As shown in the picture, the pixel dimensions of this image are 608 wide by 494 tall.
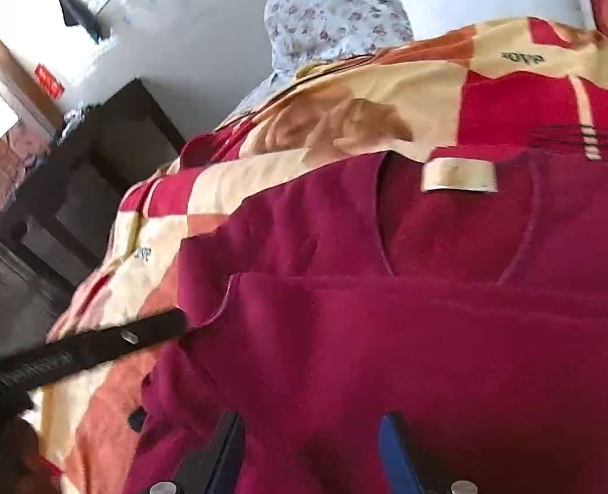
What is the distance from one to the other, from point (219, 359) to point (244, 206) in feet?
0.43

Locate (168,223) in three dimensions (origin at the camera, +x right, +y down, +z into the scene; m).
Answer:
(-0.159, -0.033, 0.406)

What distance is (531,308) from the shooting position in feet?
0.46

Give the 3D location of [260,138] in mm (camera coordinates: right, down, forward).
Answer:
(-51, -133, 419)

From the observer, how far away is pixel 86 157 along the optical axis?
80.58 inches

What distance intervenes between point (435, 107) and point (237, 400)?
330 mm

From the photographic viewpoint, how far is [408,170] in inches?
8.79

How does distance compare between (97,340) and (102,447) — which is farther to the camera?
(102,447)

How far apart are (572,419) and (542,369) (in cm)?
2.6

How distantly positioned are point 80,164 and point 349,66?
2.20m

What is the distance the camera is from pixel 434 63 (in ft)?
1.17

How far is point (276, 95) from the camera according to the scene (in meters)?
0.50

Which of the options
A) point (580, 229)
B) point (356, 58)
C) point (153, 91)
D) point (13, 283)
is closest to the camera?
point (580, 229)

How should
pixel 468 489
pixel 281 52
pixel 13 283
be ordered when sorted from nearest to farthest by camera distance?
1. pixel 468 489
2. pixel 281 52
3. pixel 13 283

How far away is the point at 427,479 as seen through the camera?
0.226ft

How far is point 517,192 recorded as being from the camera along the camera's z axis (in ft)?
0.56

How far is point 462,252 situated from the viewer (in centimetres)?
18.1

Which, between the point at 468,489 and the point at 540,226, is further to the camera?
the point at 540,226

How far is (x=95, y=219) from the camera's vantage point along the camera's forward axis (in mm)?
2117

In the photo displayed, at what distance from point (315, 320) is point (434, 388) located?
8.0cm

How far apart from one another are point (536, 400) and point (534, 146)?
0.25m

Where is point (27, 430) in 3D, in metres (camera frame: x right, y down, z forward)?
(-0.146, 0.084, 0.126)

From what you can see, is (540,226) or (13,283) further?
(13,283)
